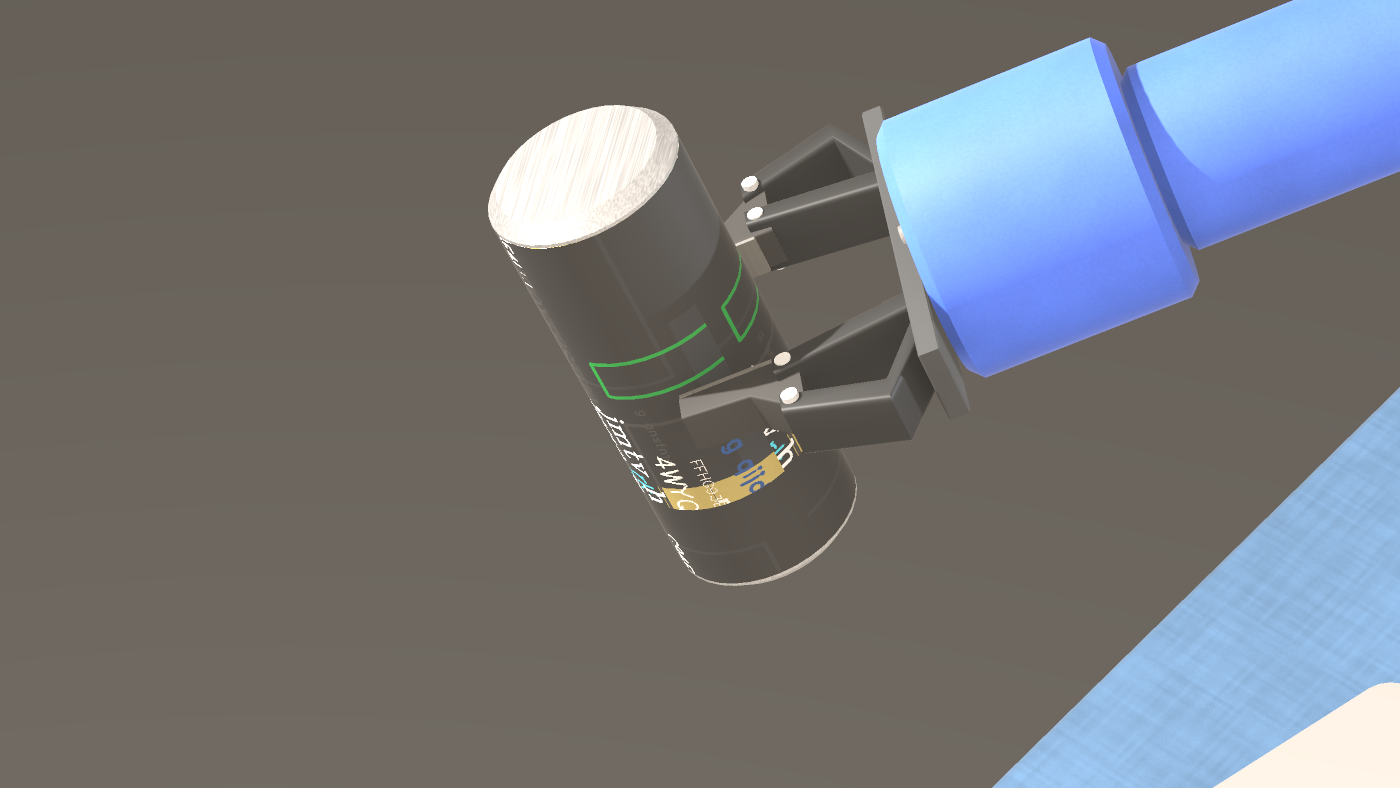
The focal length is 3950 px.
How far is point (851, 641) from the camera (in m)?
2.224
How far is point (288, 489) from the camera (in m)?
2.316
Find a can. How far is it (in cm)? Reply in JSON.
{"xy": [664, 336], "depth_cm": 101.3}
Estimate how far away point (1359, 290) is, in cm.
240.6
